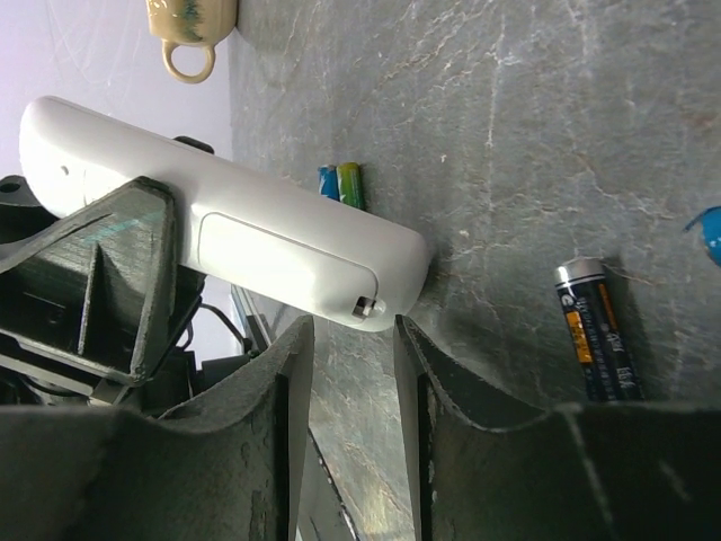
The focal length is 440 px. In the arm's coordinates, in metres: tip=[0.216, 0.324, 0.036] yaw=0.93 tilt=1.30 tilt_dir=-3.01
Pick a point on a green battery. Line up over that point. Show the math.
Green battery: pixel (349, 171)
Going straight down, the gripper lands at: (358, 324)
Offset right in the image ≈ -0.053 m
Offset up in the image ≈ 0.056 m
Image right, in the arm's axes = (cos(yaw), sin(yaw)) = (cos(0.93), sin(0.93)) = (0.598, 0.802)
Image up, in the arm's axes = (-sin(yaw), cos(yaw)) = (-0.802, 0.598)
Move = offset right × image right + offset up × image up = -0.053 × (0.598, 0.802) + 0.056 × (-0.802, 0.598) = (-0.077, -0.009) m
Goal = tip + move = (0.216, 0.324) + (-0.077, -0.009) = (0.139, 0.315) m
Distance to move = √((-0.077)² + (-0.009)²) = 0.078 m
Already lined up (within 0.02 m)? 0.078 ≥ 0.02, so no
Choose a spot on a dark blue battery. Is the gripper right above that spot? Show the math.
Dark blue battery: pixel (327, 174)
Going straight down, the gripper lands at: (358, 324)
Offset right in the image ≈ -0.081 m
Offset up in the image ≈ 0.058 m
Image right, in the arm's axes = (cos(yaw), sin(yaw)) = (cos(0.93), sin(0.93)) = (0.598, 0.802)
Image up, in the arm's axes = (-sin(yaw), cos(yaw)) = (-0.802, 0.598)
Move = offset right × image right + offset up × image up = -0.081 × (0.598, 0.802) + 0.058 × (-0.802, 0.598) = (-0.095, -0.030) m
Goal = tip + move = (0.216, 0.324) + (-0.095, -0.030) = (0.121, 0.294) m
Distance to move = √((-0.095)² + (-0.030)²) = 0.100 m
Lined up (within 0.02 m)? 0.100 ≥ 0.02, so no
